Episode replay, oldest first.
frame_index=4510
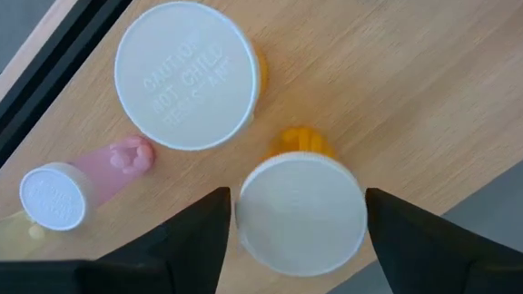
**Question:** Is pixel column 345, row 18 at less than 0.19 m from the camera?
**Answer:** Yes.

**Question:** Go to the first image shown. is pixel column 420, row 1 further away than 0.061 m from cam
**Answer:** Yes.

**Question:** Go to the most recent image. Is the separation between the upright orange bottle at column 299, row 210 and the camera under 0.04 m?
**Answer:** No.

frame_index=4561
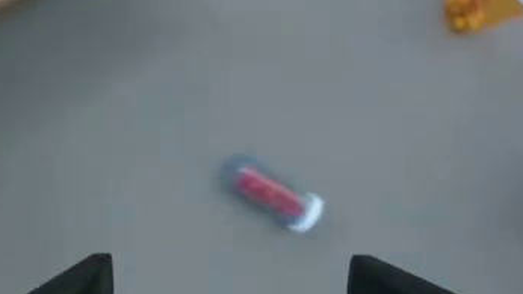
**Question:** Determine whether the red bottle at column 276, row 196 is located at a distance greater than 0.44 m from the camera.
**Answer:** No.

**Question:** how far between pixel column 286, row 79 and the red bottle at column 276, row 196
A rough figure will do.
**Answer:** ~0.09 m.

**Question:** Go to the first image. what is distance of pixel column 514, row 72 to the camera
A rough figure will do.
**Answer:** ~0.14 m.

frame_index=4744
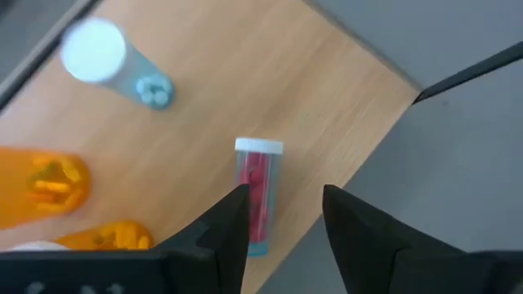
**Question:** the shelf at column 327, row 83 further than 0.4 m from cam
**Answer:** No.

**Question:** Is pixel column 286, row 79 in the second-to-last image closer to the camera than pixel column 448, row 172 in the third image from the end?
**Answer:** No.

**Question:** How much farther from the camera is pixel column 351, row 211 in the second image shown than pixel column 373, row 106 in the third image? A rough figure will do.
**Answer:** 0.20 m.

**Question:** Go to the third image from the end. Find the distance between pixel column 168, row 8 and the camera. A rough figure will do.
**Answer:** ~0.08 m.

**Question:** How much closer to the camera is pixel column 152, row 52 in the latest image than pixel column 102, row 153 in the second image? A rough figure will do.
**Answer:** 0.11 m.

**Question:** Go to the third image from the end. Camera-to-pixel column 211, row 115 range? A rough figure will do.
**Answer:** ~0.09 m.

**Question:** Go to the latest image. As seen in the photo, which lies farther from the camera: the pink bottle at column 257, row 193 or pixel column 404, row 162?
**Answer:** Pixel column 404, row 162.

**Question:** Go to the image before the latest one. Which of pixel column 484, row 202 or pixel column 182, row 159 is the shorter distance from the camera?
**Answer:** Pixel column 182, row 159.

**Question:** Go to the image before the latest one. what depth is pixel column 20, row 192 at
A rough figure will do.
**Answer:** ~0.25 m.

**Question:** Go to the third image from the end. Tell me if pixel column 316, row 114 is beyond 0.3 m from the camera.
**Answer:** No.

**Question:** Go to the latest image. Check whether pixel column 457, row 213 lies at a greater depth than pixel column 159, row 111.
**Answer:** Yes.

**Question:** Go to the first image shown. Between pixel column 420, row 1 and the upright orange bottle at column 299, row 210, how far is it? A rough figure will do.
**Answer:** ~0.11 m.

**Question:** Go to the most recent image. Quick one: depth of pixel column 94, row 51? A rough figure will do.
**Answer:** ~0.10 m.

